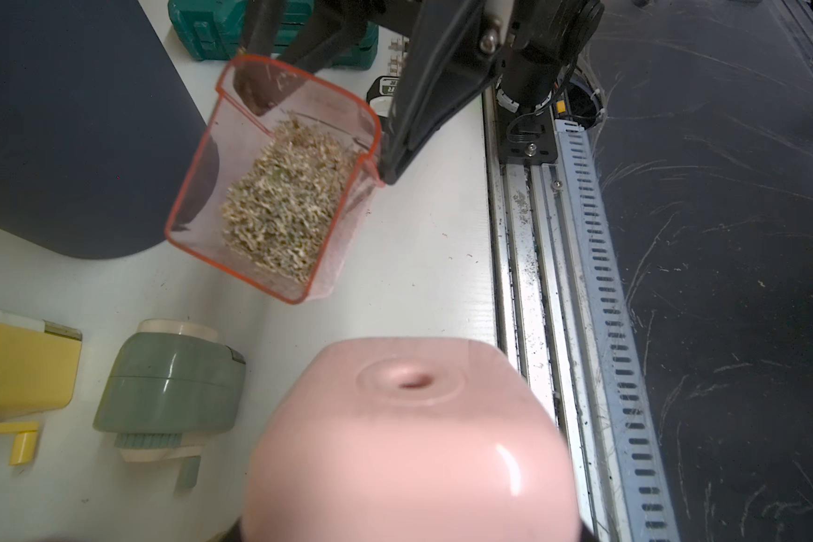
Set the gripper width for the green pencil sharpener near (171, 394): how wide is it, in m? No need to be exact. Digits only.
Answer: 0.09
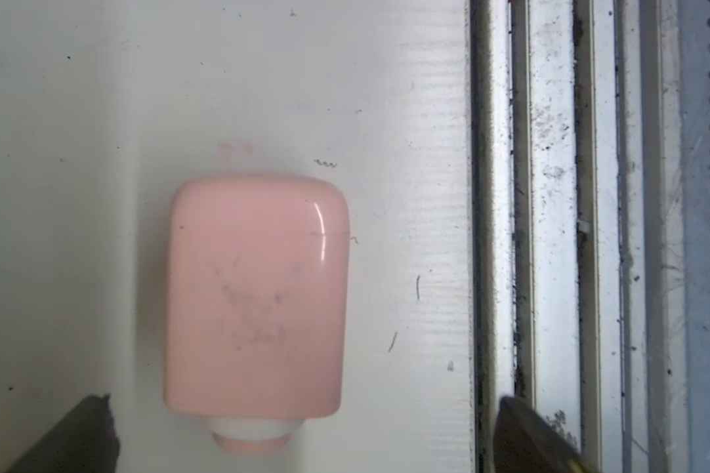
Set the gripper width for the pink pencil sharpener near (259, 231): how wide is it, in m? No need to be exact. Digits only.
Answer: 0.05
